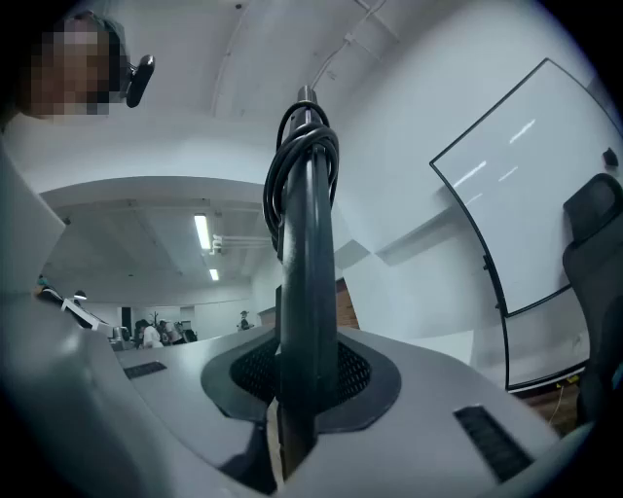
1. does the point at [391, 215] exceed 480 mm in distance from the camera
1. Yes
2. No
1.
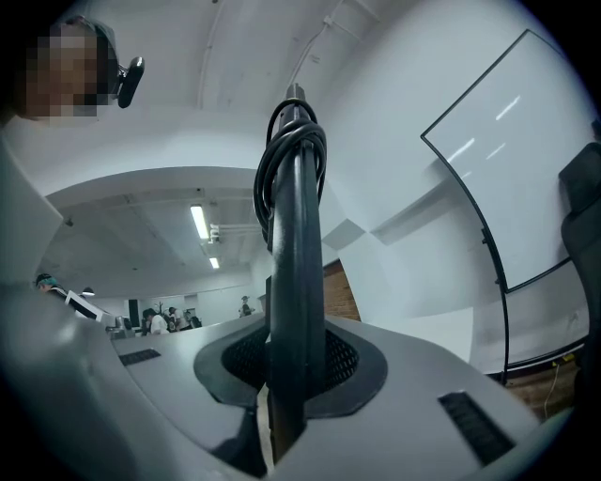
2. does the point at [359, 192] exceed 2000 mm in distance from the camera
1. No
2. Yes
1.
